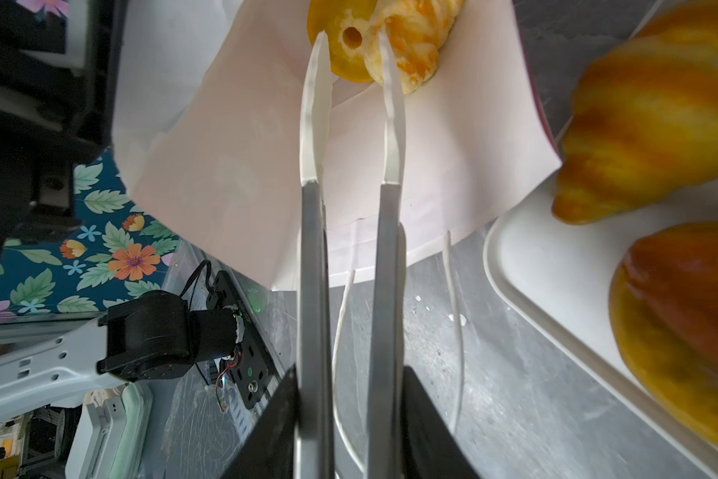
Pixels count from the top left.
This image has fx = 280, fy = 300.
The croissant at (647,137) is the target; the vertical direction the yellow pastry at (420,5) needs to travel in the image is down.
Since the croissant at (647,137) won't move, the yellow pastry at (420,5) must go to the right in the image to meet it.
